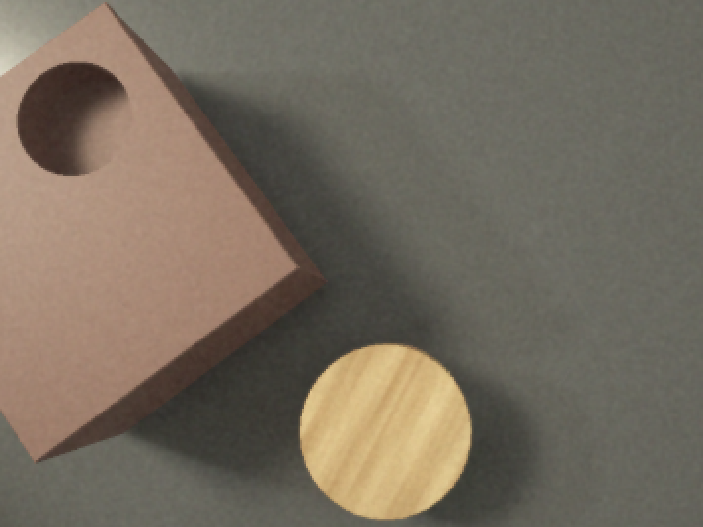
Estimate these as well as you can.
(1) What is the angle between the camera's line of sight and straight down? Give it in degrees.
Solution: 8 degrees.
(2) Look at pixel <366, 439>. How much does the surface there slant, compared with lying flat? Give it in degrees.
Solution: 0 degrees.
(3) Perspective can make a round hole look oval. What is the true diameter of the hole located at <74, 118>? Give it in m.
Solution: 0.03 m.
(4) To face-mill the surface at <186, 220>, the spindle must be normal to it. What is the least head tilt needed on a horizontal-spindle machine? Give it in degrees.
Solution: 90 degrees.
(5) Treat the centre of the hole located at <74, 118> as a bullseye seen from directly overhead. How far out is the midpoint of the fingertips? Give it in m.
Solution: 0.15 m.
